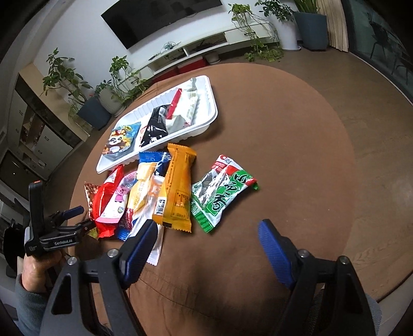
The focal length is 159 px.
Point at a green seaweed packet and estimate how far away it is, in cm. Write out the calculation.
Pixel: (221, 191)
Endpoints: (191, 214), (242, 169)
Span in pixels = √((242 − 191)² + (214 − 169)²) = 68 px
Actual span ≈ 7.7 cm
Distance from the camera = focal length × actual span / span in pixels = 159 × 7.7 / 68 = 18.0 cm
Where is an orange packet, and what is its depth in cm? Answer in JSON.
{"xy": [179, 186], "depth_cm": 17.7}
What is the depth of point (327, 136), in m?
0.161
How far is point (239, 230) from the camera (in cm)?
15.8
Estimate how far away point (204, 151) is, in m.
0.229
